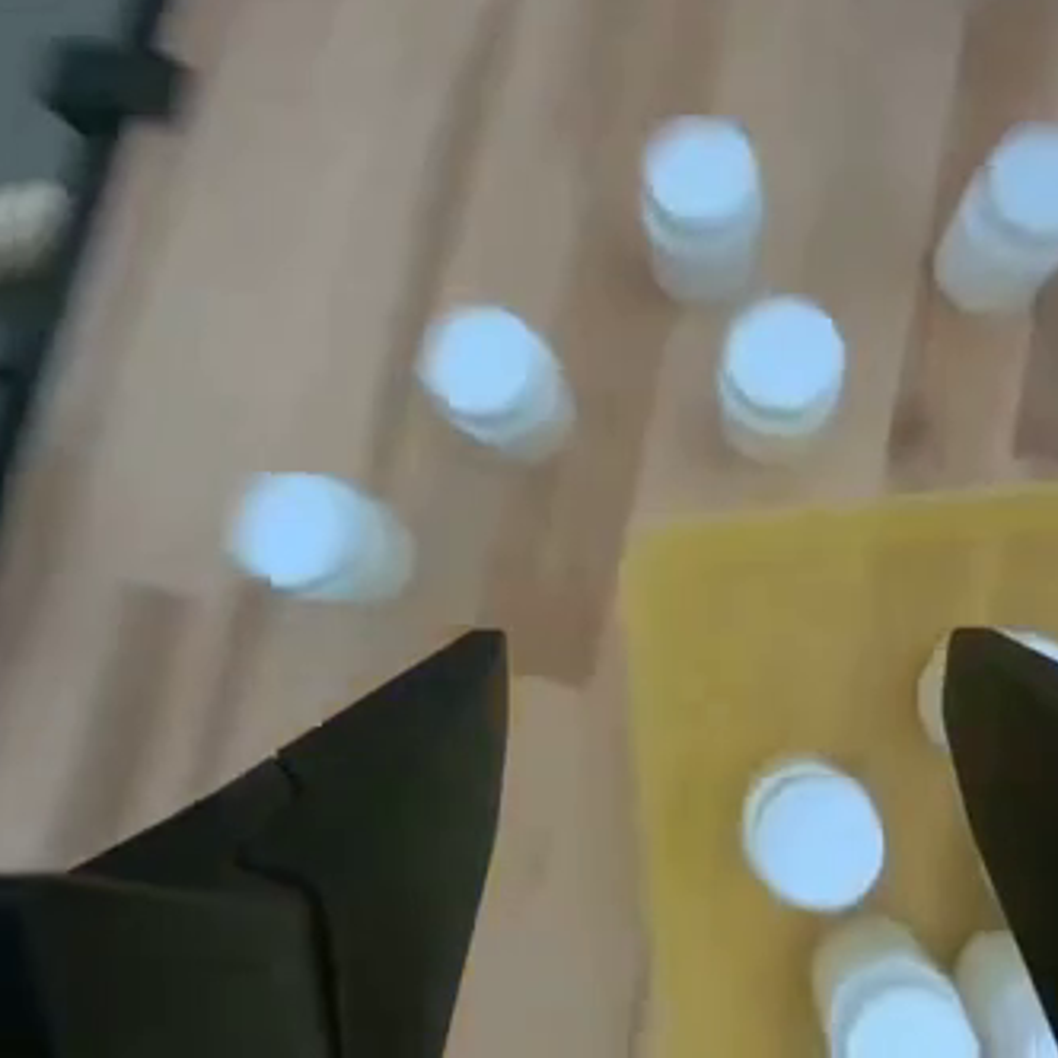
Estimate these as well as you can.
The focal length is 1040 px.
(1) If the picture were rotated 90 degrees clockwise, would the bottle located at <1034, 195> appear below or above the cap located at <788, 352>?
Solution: below
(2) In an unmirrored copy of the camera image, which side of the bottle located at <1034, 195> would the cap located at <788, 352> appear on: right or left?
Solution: left
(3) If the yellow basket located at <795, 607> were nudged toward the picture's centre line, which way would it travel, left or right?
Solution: left
